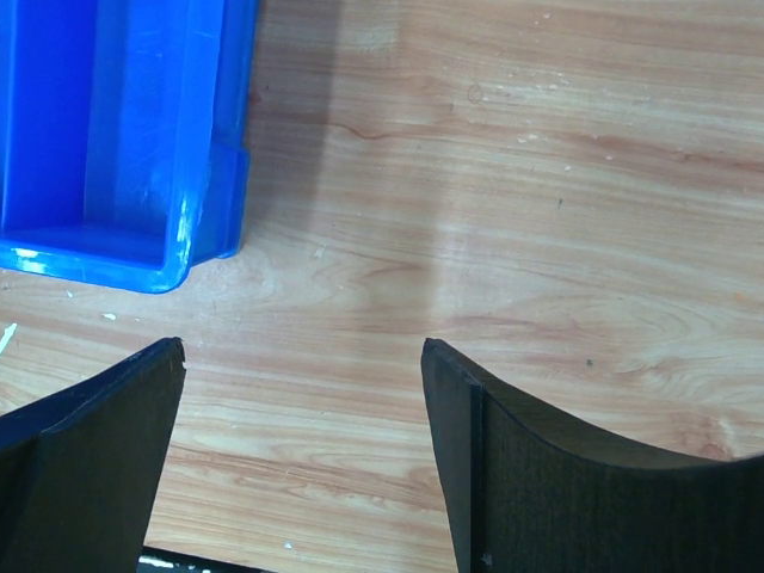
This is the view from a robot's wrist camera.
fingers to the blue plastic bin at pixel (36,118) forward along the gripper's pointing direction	0.116 meters
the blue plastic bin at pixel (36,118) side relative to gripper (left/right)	Left
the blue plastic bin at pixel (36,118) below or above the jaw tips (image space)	Above
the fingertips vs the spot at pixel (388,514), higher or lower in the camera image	Higher
